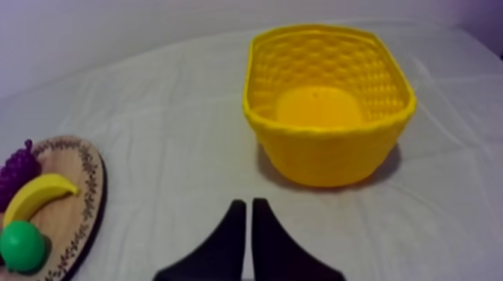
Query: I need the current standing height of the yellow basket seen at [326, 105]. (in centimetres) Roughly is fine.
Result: 10 cm
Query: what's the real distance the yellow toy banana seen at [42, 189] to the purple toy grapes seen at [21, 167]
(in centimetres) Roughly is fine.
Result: 7 cm
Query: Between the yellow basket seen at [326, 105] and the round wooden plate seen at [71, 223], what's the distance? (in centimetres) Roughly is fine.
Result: 39 cm
